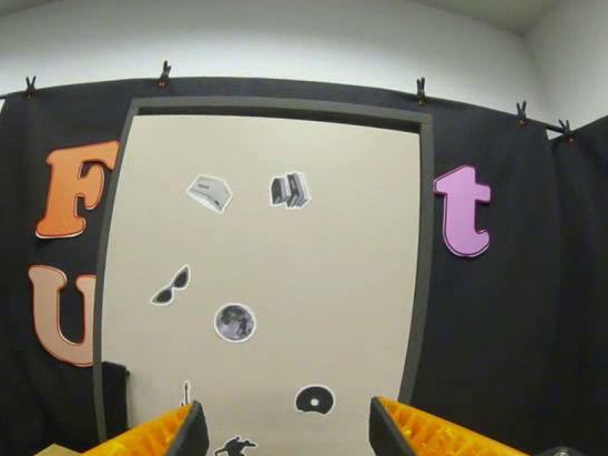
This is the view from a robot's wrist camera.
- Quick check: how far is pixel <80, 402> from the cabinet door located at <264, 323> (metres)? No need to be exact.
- Looks like 0.92 m.
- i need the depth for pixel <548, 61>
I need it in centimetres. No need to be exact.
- Maybe 132 cm.
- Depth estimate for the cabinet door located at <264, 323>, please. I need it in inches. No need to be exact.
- It's 15 in away.
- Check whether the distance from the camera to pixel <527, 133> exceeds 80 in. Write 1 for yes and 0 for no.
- 0
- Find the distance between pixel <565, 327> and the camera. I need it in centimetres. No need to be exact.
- Depth: 92 cm.
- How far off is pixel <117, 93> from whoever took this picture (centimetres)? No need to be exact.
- Somewhere near 100 cm.
